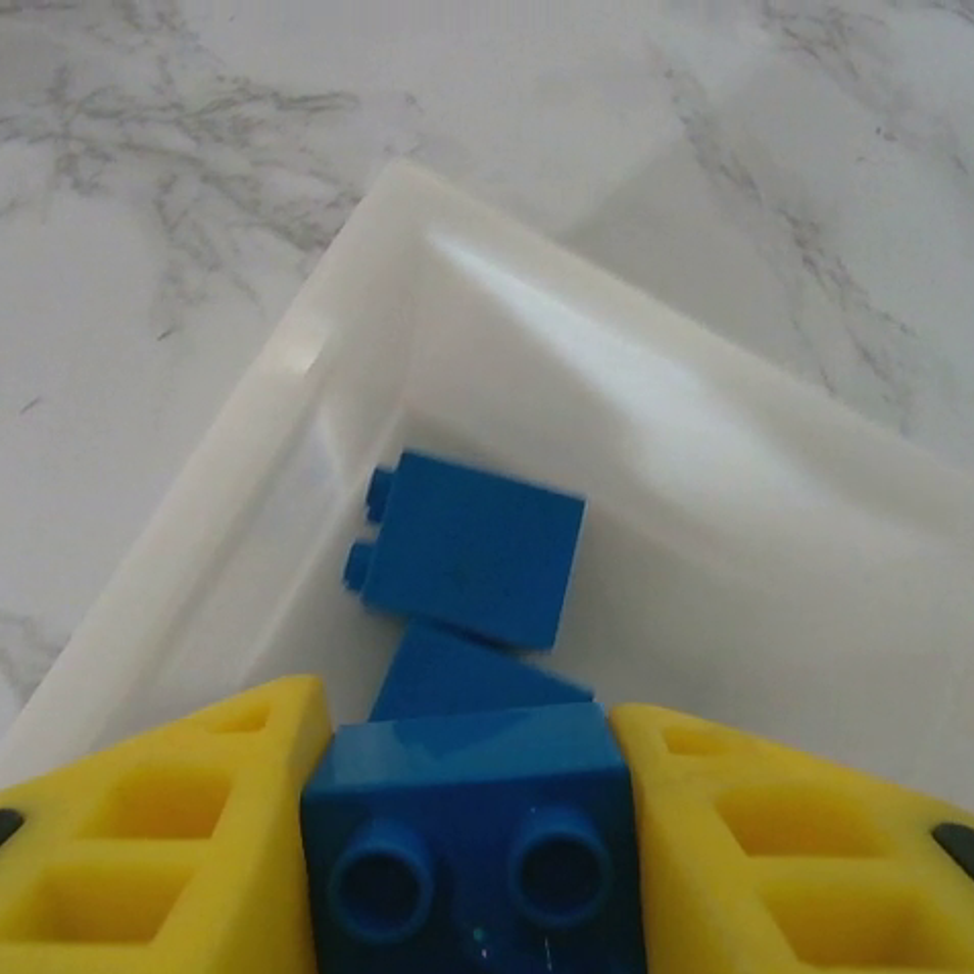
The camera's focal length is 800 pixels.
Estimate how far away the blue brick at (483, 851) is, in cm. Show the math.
True span ~ 3.1 cm
Edge pixels: (307, 868), (634, 838)
Apparent span = sqrt((634 - 307)**2 + (868 - 838)**2) = 328 px
Distance from the camera = focal length * true span / apparent span = 800 * 3.1 / 328 = 7.6 cm
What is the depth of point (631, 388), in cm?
13.3
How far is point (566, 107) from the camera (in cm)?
22.2
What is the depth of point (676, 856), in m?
0.06
